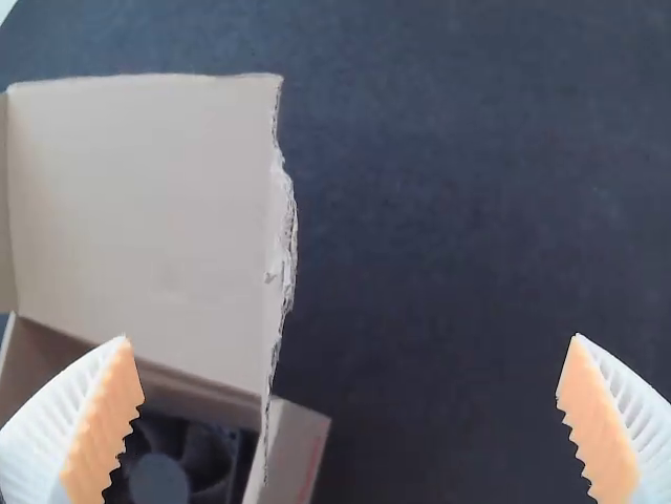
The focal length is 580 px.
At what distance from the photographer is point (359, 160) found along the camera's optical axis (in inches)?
14.44

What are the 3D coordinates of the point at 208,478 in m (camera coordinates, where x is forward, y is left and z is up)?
(0.288, 0.074, -0.116)

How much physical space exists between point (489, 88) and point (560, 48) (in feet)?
0.230

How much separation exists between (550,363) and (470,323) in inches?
2.05

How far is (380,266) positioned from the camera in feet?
1.110

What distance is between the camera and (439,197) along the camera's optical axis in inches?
13.59

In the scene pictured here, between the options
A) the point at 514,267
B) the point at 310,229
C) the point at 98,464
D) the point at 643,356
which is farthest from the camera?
the point at 310,229

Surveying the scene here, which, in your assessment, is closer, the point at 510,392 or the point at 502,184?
the point at 510,392

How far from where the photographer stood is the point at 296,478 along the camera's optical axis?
0.879 ft

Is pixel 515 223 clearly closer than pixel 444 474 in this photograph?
No

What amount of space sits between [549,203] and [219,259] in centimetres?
20.5

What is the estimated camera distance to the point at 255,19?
43.9 centimetres

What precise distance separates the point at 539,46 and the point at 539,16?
0.035 meters

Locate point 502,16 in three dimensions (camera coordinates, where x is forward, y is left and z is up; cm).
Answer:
(38.7, -12.1, 18.9)

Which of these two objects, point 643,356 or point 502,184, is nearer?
point 643,356

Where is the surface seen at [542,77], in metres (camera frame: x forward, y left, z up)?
(0.361, -0.138, 0.130)

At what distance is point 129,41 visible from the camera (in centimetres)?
47.1

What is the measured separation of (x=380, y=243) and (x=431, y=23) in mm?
183

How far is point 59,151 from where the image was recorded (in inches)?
9.65

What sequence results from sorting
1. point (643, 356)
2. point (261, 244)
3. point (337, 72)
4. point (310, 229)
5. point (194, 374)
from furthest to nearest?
point (337, 72)
point (310, 229)
point (643, 356)
point (194, 374)
point (261, 244)

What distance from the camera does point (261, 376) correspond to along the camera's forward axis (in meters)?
0.228

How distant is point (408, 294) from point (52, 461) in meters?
0.259

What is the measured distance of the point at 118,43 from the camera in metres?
0.474
